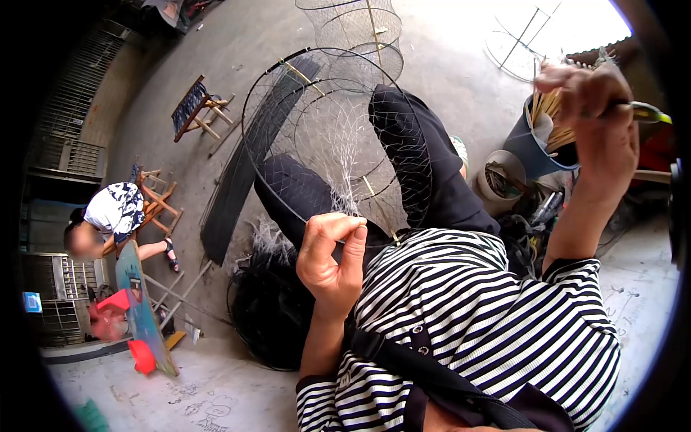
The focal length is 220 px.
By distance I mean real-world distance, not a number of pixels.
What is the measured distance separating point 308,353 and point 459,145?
2.513 ft

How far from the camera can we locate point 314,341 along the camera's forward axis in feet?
0.91

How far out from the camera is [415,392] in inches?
5.63

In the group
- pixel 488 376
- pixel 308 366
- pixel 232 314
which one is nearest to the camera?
pixel 488 376

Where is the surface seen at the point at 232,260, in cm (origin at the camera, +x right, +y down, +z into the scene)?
(-55.0, 21.7, 94.8)

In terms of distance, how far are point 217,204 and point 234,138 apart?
0.36 m

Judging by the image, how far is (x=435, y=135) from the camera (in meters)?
0.39

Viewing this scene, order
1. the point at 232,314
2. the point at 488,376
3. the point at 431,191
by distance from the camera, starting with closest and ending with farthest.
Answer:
the point at 488,376
the point at 431,191
the point at 232,314

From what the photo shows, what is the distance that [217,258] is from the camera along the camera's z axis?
99.2 cm

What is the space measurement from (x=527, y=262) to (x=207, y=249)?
1437 millimetres

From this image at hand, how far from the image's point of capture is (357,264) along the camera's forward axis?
21.9 centimetres

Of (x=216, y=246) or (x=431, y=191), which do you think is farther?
(x=216, y=246)

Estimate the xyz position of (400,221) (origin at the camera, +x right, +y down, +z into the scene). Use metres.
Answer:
(0.129, 0.014, 0.530)

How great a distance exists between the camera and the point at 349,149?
0.25 metres

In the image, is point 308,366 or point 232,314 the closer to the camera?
point 308,366

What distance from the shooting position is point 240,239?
3.147 ft

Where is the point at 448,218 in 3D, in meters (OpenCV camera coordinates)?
(0.187, 0.005, 0.381)

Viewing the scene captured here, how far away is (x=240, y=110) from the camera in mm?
1022

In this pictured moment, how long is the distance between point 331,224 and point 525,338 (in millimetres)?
227

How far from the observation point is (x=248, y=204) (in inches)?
37.91

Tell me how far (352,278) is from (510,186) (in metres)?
0.70

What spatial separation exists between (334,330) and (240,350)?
0.93 meters
